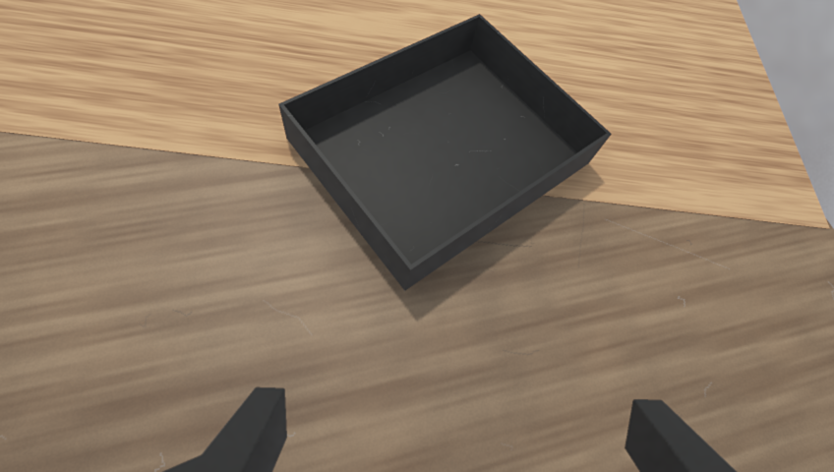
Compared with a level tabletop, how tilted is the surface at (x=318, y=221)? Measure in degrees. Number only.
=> 0
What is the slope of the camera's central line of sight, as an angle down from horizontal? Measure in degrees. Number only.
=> 63
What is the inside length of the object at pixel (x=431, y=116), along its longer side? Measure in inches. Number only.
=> 4.9
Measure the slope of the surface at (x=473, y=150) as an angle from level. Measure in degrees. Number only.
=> 0
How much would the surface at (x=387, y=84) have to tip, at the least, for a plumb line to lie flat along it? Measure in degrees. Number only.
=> 1
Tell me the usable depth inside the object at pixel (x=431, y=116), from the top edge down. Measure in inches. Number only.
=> 0.9
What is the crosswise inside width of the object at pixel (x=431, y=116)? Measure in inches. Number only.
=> 3.9
